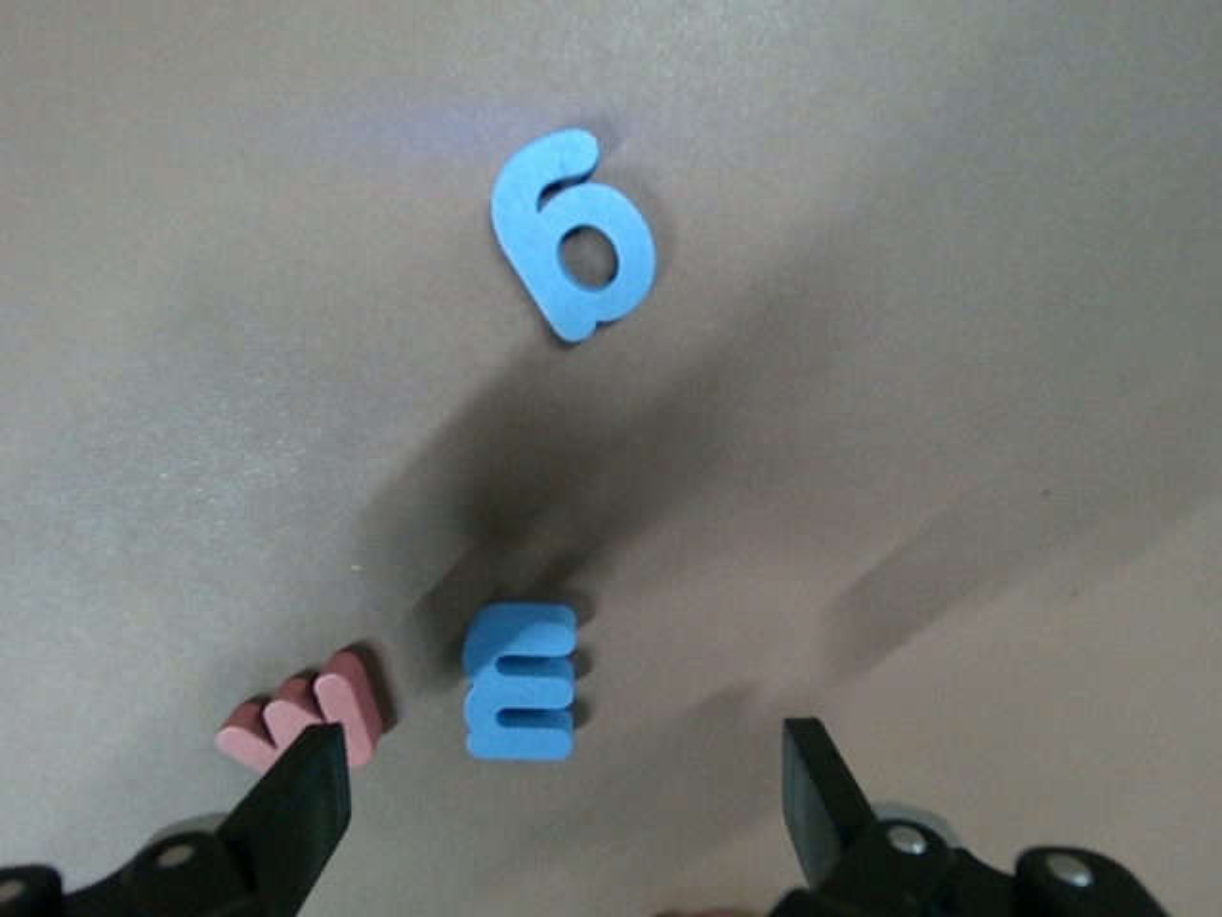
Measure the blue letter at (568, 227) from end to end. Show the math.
Actual size ≈ 3.2 cm
Endpoints: (521, 149), (622, 315)
Apparent size = √((622 − 521)² + (315 − 149)²) = 194 px
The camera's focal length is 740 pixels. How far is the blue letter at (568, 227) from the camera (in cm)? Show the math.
Depth = focal length × actual size / apparent size = 740 × 3.2 / 194 = 12.2 cm
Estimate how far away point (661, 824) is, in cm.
18.4
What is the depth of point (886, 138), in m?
0.130
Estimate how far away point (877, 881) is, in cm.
9.5
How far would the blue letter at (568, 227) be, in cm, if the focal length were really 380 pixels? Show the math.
Depth = focal length × actual size / apparent size = 380 × 3.2 / 194 = 6.3 cm
